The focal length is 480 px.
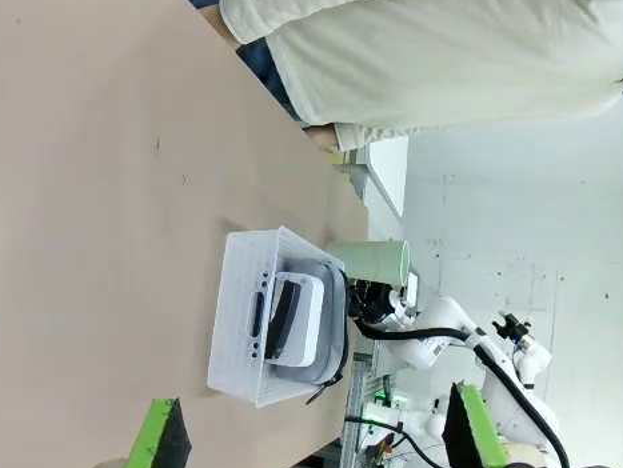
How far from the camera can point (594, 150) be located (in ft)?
10.028

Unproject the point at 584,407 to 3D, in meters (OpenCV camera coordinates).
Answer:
(2.005, 1.209, 2.957)

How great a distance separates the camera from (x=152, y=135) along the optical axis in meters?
0.445

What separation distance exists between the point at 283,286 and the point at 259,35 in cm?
34.0

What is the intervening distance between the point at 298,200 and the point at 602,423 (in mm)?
3285

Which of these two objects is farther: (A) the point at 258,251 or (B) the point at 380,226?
(B) the point at 380,226

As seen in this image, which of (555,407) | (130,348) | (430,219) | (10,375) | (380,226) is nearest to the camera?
(10,375)

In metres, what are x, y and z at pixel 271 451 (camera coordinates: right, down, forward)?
(-0.065, 0.364, 0.750)

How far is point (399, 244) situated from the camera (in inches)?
35.58

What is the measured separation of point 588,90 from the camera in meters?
0.668

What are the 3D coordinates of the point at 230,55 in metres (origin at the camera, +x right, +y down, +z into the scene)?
(-0.100, -0.226, 0.574)

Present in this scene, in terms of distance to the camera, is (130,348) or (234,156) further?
(234,156)

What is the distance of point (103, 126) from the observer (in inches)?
15.02

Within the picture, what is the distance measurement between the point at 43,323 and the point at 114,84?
21.3 centimetres

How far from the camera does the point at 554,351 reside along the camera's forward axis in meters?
3.178

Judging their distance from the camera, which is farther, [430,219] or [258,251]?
[430,219]

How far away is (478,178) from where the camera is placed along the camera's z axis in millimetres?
3890

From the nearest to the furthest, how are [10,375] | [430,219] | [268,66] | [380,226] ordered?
[10,375] → [268,66] → [380,226] → [430,219]

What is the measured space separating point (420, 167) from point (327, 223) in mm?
3337

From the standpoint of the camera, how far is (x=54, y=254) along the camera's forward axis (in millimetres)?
337

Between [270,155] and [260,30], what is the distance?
0.601 ft

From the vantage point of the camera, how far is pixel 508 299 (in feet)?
11.314

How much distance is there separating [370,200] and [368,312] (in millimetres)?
626
